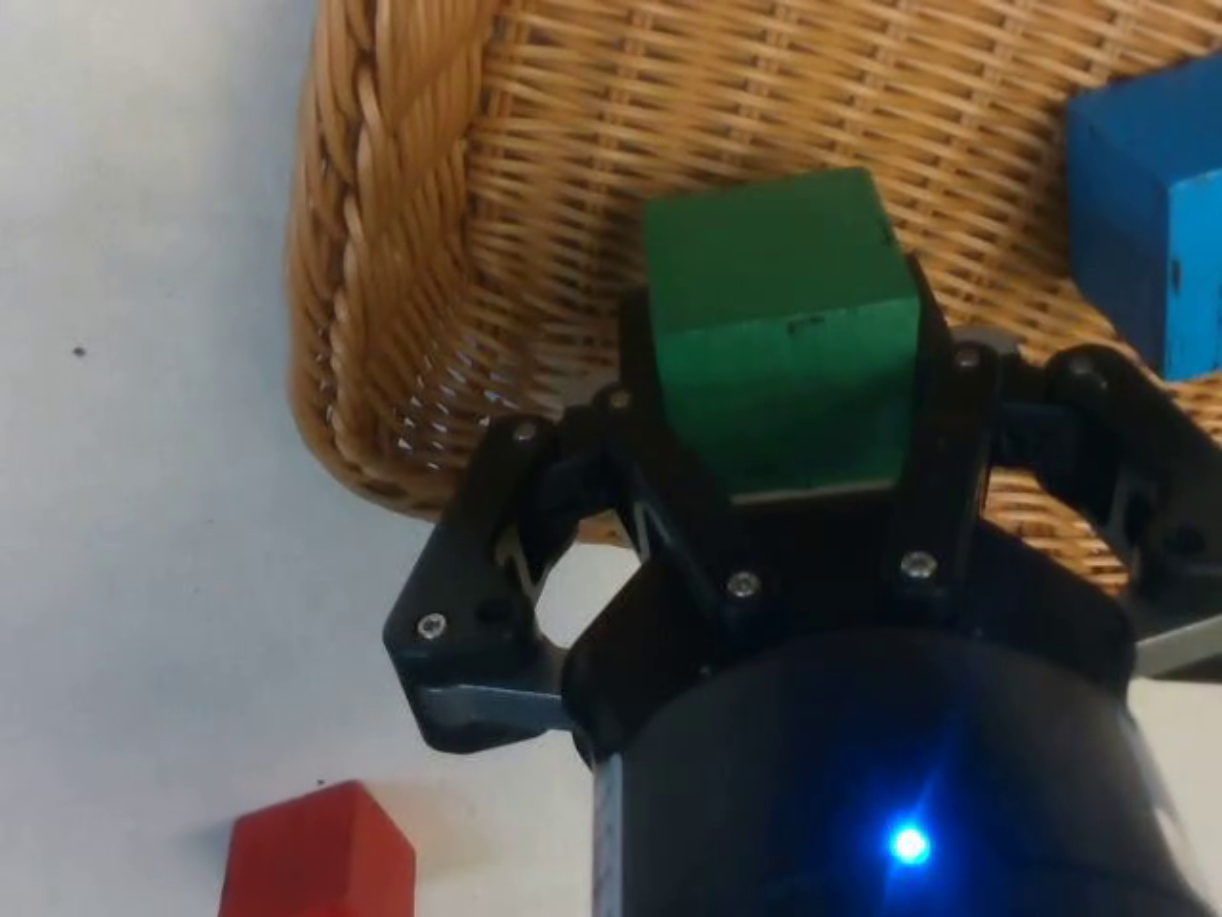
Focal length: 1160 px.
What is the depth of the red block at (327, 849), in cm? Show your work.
Physical size: about 6.7 cm
Opposite edges: (228, 849), (413, 849)
Size in pixels = 413 - 228 = 185 px
Depth = focal length * physical size / size in pixels = 1160 * 6.7 / 185 = 42.0 cm
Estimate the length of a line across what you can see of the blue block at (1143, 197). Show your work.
Physical size: about 6.3 cm
Opposite edges: (1143, 77), (1143, 358)
Size in pixels = 358 - 77 = 281 px
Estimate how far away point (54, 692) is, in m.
0.378
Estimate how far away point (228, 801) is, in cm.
41.9
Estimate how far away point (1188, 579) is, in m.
0.141
